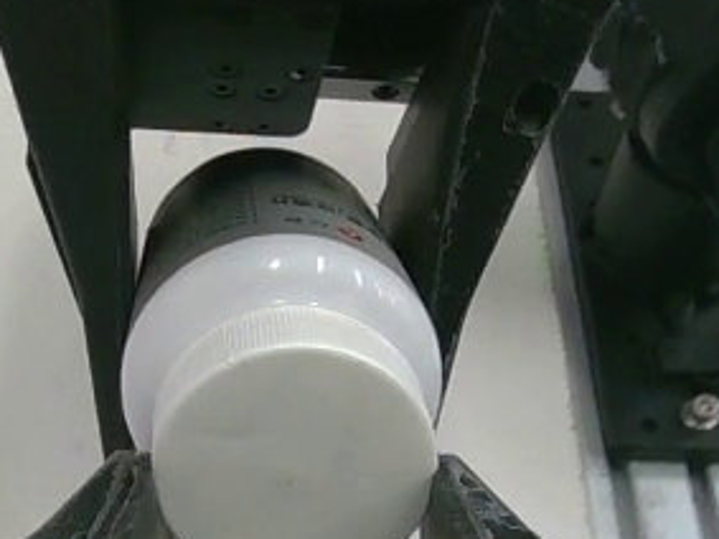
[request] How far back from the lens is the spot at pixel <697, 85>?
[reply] Roughly 31.7 centimetres from the viewpoint.
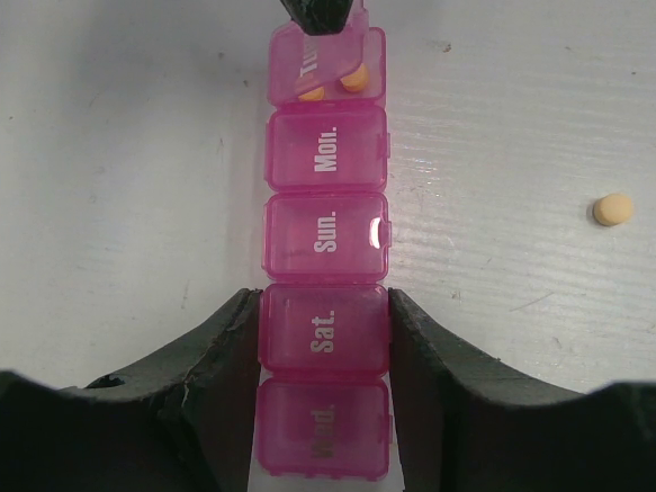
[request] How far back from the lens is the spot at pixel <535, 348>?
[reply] Roughly 14.6 centimetres from the viewpoint.
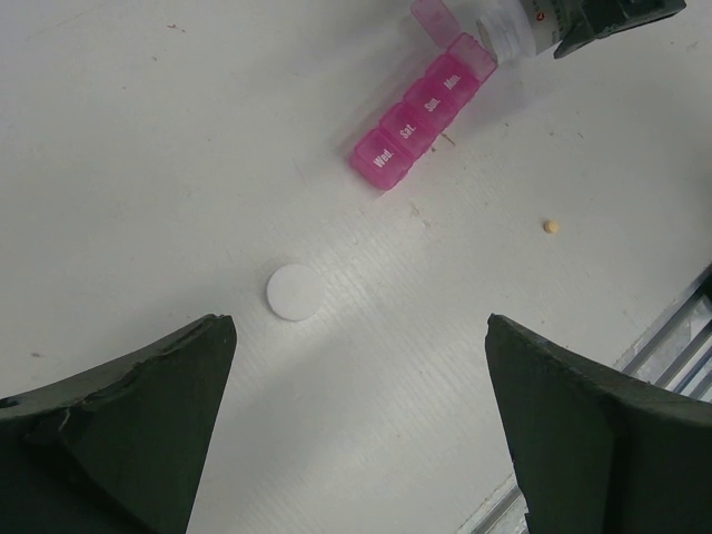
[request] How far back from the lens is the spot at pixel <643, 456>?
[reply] Roughly 6.6 centimetres from the viewpoint.
